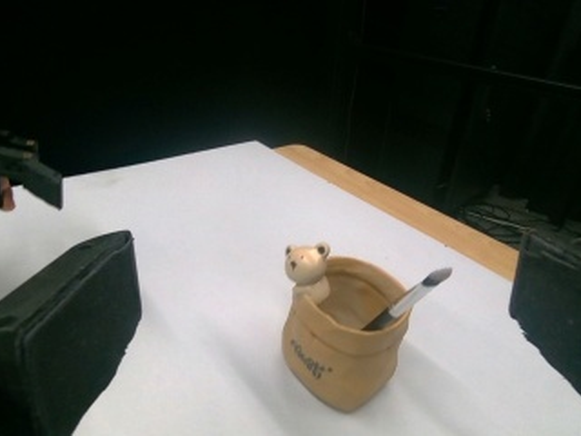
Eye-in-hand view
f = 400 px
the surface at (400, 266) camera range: 42 cm
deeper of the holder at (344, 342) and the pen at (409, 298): the holder
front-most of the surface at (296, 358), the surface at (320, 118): the surface at (296, 358)
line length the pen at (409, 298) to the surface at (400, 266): 23 cm
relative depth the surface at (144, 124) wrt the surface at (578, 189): -79 cm
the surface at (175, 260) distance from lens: 40 cm
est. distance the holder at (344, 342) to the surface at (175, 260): 23 cm
